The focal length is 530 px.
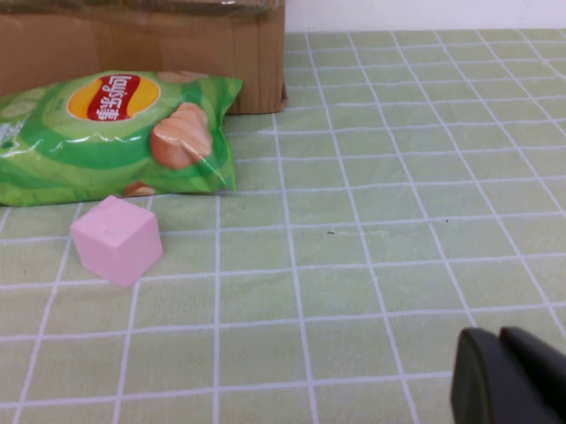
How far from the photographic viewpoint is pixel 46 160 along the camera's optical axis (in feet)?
1.181

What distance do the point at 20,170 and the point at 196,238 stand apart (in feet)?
0.409

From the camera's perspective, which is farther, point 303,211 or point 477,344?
point 303,211

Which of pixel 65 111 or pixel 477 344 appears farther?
pixel 65 111

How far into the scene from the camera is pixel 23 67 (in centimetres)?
43.6

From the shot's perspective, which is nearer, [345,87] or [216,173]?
[216,173]

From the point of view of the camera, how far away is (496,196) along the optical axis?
0.405 metres

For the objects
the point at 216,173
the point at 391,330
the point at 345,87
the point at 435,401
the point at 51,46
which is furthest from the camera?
the point at 345,87

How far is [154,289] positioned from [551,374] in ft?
0.880

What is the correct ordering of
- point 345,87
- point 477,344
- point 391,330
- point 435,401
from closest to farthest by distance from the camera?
point 477,344 → point 435,401 → point 391,330 → point 345,87

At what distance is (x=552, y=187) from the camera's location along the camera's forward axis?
41.4 cm

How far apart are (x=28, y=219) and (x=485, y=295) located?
0.308 metres

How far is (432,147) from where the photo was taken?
452 mm

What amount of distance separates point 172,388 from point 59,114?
0.687 ft

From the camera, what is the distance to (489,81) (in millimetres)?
538

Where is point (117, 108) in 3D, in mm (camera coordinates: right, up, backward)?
(-113, 80, -371)

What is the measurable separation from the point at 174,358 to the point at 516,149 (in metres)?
0.328

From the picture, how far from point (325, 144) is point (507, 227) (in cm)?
15.7

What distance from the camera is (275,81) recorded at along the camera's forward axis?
45.8 centimetres

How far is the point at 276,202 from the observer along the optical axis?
39.4 cm

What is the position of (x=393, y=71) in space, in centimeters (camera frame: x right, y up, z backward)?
(11.5, 15.5, -54.9)

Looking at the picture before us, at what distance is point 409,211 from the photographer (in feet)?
1.281

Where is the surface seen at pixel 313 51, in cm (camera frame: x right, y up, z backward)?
(3.5, 18.5, -57.8)
